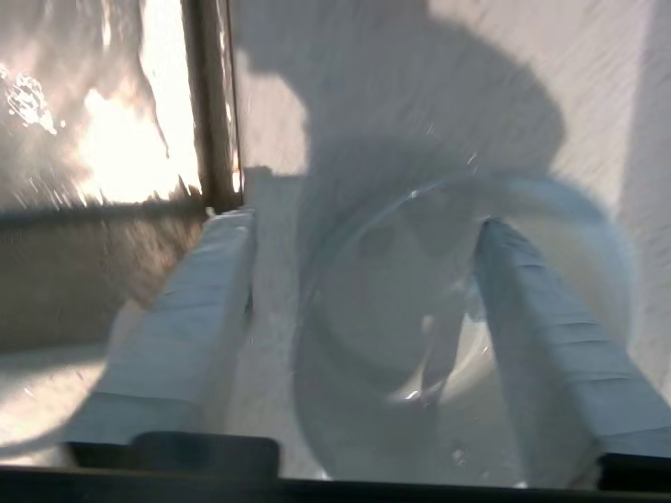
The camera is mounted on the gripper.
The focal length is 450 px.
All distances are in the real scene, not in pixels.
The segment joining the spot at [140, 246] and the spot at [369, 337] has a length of 4 inches.
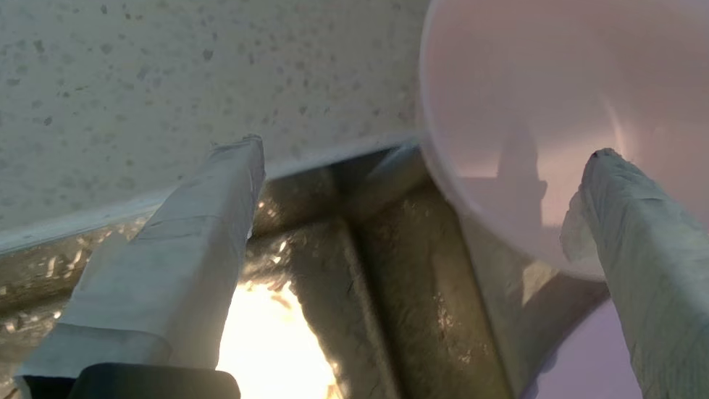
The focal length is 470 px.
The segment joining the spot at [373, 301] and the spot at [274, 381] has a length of 4 inches.
